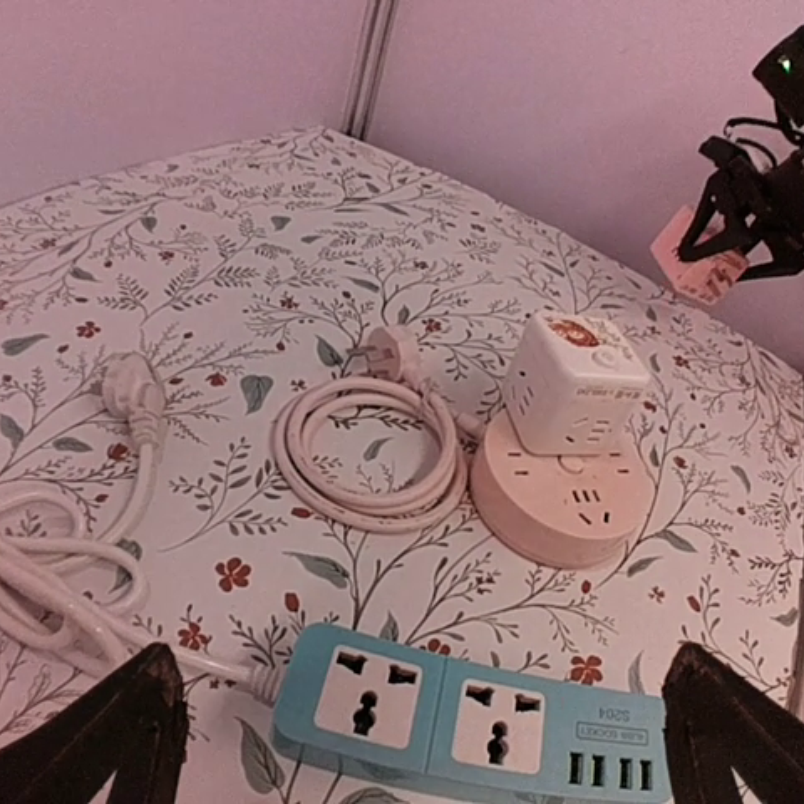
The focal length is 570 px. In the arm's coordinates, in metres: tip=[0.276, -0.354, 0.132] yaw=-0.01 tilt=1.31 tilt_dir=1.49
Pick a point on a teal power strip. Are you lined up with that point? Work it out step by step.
Teal power strip: pixel (391, 712)
Where the gripper would land, going straight down: (335, 797)
Gap right in the image ≈ 0.014 m
Gap up in the image ≈ 0.028 m
Image right, in the arm's axes = (cos(yaw), sin(yaw)) = (cos(-0.01), sin(-0.01)) = (1.000, -0.010)
Image up, in the arm's axes = (-sin(yaw), cos(yaw)) = (0.010, 1.000)
Move = gap right · image right + gap up · image up = 0.014 · (1.000, -0.010) + 0.028 · (0.010, 1.000) = (0.014, 0.028) m
New position = tip + move = (0.276, -0.354) + (0.014, 0.028) = (0.290, -0.326) m
Length of the move = √(0.014² + 0.028²) = 0.031 m
Lined up (within 0.02 m)? 0.031 ≥ 0.02, so no
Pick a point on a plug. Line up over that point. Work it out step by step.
Plug: pixel (131, 389)
Where the gripper would land, going straight down: (335, 797)
Gap right in the image ≈ -0.127 m
Gap up in the image ≈ 0.168 m
Image right, in the arm's axes = (cos(yaw), sin(yaw)) = (cos(-0.01), sin(-0.01)) = (1.000, -0.010)
Image up, in the arm's axes = (-sin(yaw), cos(yaw)) = (0.010, 1.000)
Move = gap right · image right + gap up · image up = -0.127 · (1.000, -0.010) + 0.168 · (0.010, 1.000) = (-0.125, 0.169) m
New position = tip + move = (0.276, -0.354) + (-0.125, 0.169) = (0.151, -0.185) m
Length of the move = √((-0.125)² + 0.169²) = 0.210 m
Lined up before the move (within 0.02 m)? 0.210 ≥ 0.02, so no
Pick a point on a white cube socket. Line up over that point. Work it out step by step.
White cube socket: pixel (578, 377)
Where the gripper would land, going straight down: (335, 797)
Gap right in the image ≈ 0.087 m
Gap up in the image ≈ 0.171 m
Image right, in the arm's axes = (cos(yaw), sin(yaw)) = (cos(-0.01), sin(-0.01)) = (1.000, -0.010)
Image up, in the arm's axes = (-sin(yaw), cos(yaw)) = (0.010, 1.000)
Move = gap right · image right + gap up · image up = 0.087 · (1.000, -0.010) + 0.171 · (0.010, 1.000) = (0.089, 0.170) m
New position = tip + move = (0.276, -0.354) + (0.089, 0.170) = (0.365, -0.184) m
Length of the move = √(0.089² + 0.170²) = 0.192 m
Lined up before the move (within 0.02 m)? 0.192 ≥ 0.02, so no
